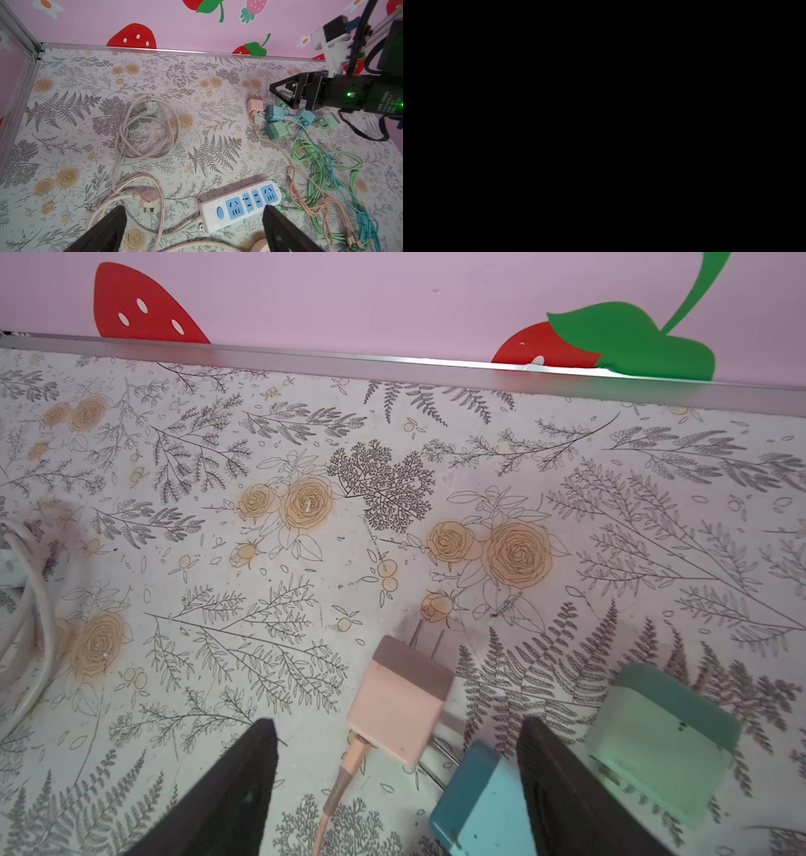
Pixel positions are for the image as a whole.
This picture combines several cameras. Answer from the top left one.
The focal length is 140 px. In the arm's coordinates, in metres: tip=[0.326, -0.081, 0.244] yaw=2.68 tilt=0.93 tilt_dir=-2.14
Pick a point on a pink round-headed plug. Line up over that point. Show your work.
Pink round-headed plug: pixel (148, 196)
Where the gripper would land: (177, 209)
Offset right in the image ≈ -0.060 m
Offset up in the image ≈ 0.022 m
Image right, in the arm's axes = (cos(yaw), sin(yaw)) = (cos(2.68), sin(2.68)) = (-0.895, 0.445)
Image up, in the arm's axes = (-sin(yaw), cos(yaw)) = (-0.445, -0.895)
Move = offset right × image right + offset up × image up = -0.060 × (-0.895, 0.445) + 0.022 × (-0.445, -0.895) = (0.044, -0.046) m
Target = tip + move = (0.326, -0.081) + (0.044, -0.046) = (0.370, -0.127) m
Length of the move = √(0.044² + (-0.046)²) = 0.064 m
Lined up to begin with (within 0.02 m)? 0.064 ≥ 0.02, so no
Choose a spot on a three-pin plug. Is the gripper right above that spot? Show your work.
Three-pin plug: pixel (150, 106)
Where the gripper would land: (177, 209)
Offset right in the image ≈ -0.082 m
Offset up in the image ≈ 0.217 m
Image right, in the arm's axes = (cos(yaw), sin(yaw)) = (cos(2.68), sin(2.68)) = (-0.895, 0.445)
Image up, in the arm's axes = (-sin(yaw), cos(yaw)) = (-0.445, -0.895)
Move = offset right × image right + offset up × image up = -0.082 × (-0.895, 0.445) + 0.217 × (-0.445, -0.895) = (-0.023, -0.231) m
Target = tip + move = (0.326, -0.081) + (-0.023, -0.231) = (0.303, -0.312) m
Length of the move = √((-0.023)² + (-0.231)²) = 0.232 m
Lined up (within 0.02 m)? 0.232 ≥ 0.02, so no
